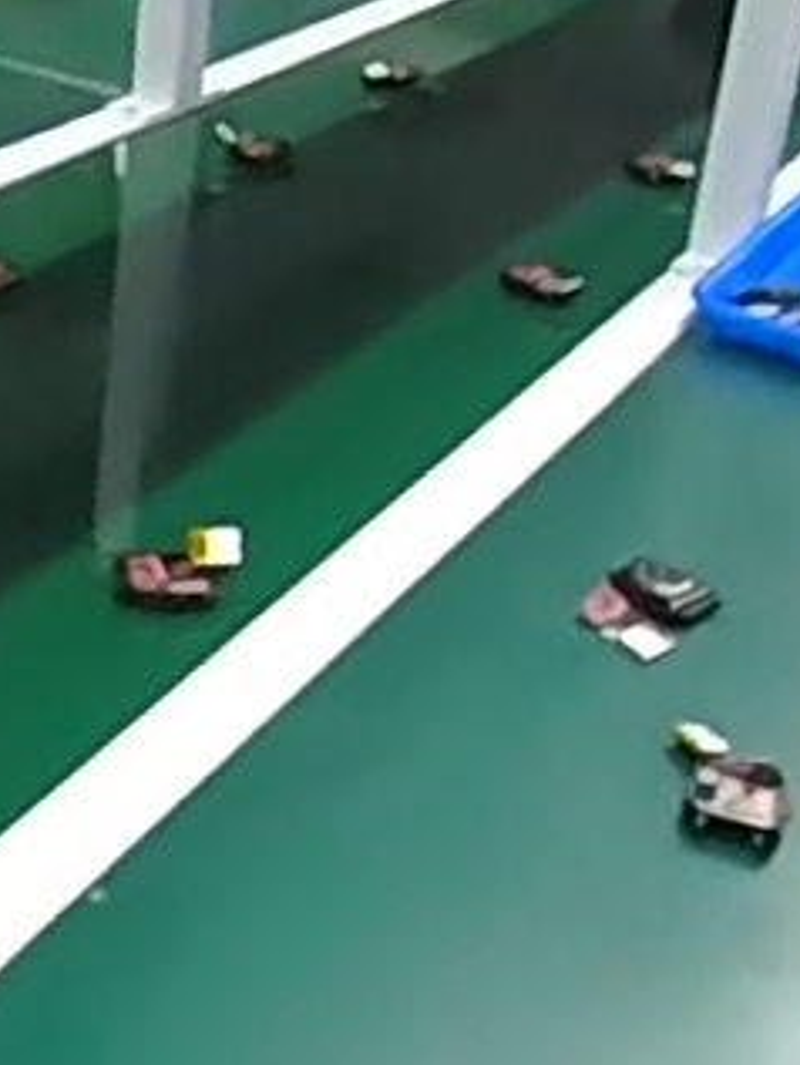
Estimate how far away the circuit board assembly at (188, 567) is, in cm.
90.2
